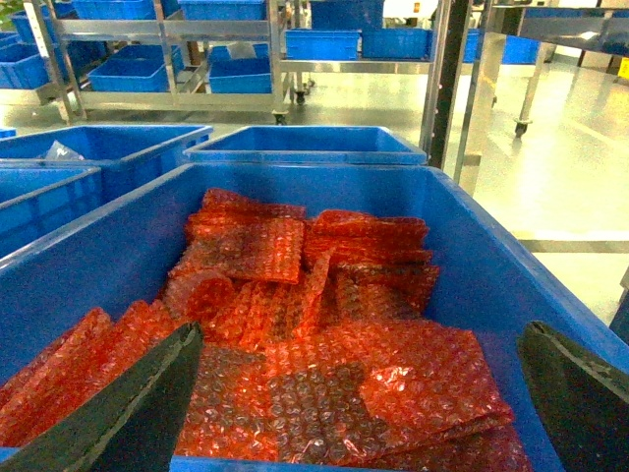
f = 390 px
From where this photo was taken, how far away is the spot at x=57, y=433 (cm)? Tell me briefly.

I'd say 6.4 centimetres.

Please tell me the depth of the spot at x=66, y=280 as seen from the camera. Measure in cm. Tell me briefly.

The camera is 28.7 centimetres from the spot at x=66, y=280.

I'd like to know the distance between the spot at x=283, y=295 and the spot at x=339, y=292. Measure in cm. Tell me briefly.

approx 6.2 centimetres

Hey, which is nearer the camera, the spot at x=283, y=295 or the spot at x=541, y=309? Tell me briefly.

The nearer one is the spot at x=541, y=309.

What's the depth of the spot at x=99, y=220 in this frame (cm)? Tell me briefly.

Around 32.8 centimetres.

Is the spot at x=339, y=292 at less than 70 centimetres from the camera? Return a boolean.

True

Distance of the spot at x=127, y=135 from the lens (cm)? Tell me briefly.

It's 97.3 centimetres away.

